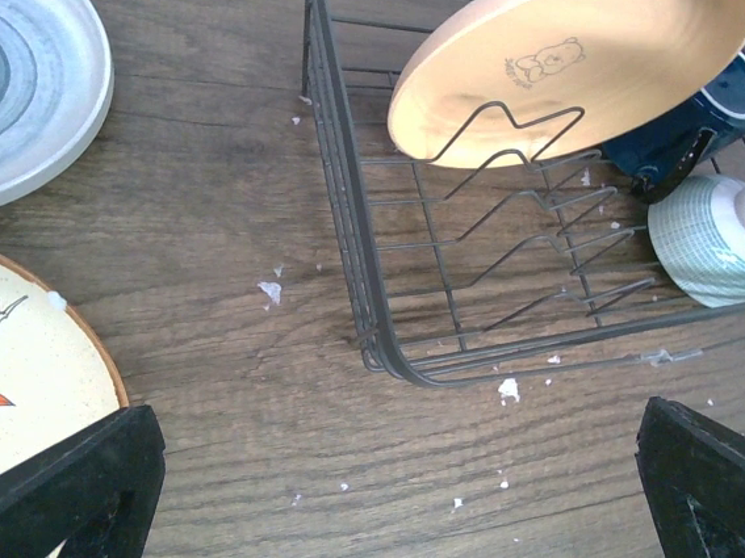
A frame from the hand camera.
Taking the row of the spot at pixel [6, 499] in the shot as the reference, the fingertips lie above it.
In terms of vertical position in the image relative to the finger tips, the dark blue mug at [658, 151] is further up.
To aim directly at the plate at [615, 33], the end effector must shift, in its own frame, up.
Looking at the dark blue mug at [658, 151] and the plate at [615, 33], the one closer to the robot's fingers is the plate.
